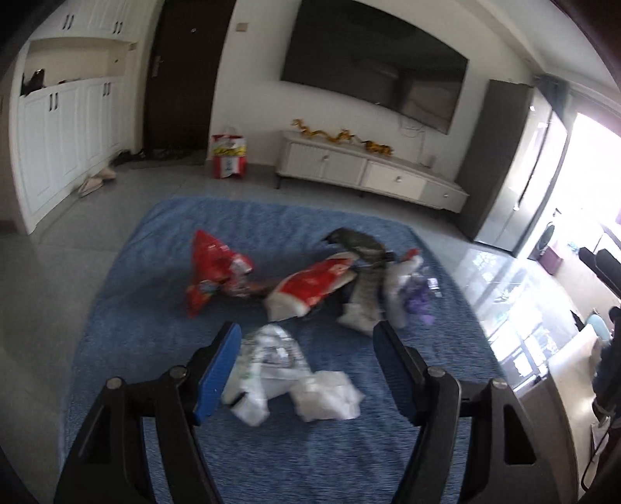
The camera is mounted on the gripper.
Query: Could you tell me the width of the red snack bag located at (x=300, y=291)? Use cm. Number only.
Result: 4.4
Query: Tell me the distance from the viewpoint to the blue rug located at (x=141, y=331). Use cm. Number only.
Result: 23.5
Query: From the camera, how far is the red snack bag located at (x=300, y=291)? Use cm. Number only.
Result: 26.9
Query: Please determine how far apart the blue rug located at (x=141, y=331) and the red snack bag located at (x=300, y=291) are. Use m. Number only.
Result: 0.209
